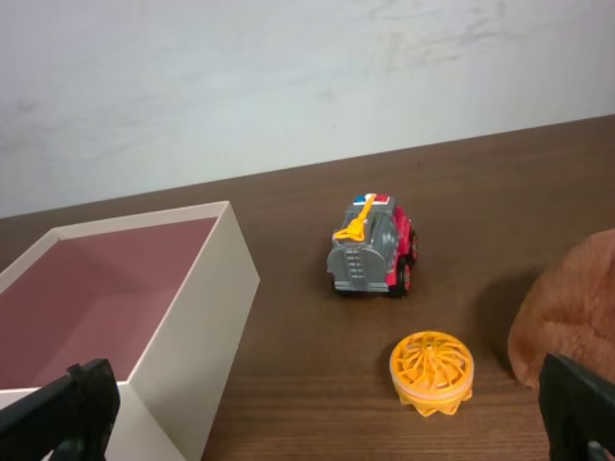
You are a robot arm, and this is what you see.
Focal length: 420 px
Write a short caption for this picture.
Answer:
Toys and a box on a wooden surface
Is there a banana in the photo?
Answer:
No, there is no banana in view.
distance from camera to the container @ (187, 359)? Roughly is fine.
Answer:
27 centimeters
Say the depth of the spot at (112, 88). Roughly is fine.
Answer:
61 centimeters
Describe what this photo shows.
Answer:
A red and grey toy vehicle and a round orange object sit on a dark wooden surface against a pale wall. A white box with a dull red inside is on the left, and part of something brown and fuzzy is on the right. Black gripper tips show at the lower corners.
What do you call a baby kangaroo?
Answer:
A joey
Please estimate how far the spot at (0, 243) lies from the spot at (479, 213). Roughly is fine.
Answer:
71 centimeters
